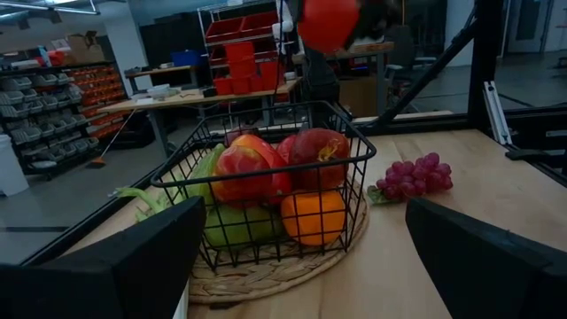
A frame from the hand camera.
Measured from the camera, the spot at pixel (302,148) is 331mm away.
From the viewpoint of this photo, the spot at pixel (423,230) is 97mm away.
The spot at pixel (500,266) and the spot at pixel (400,158) are 560mm apart.
The range from the camera to the spot at pixel (88,234) is 472mm.
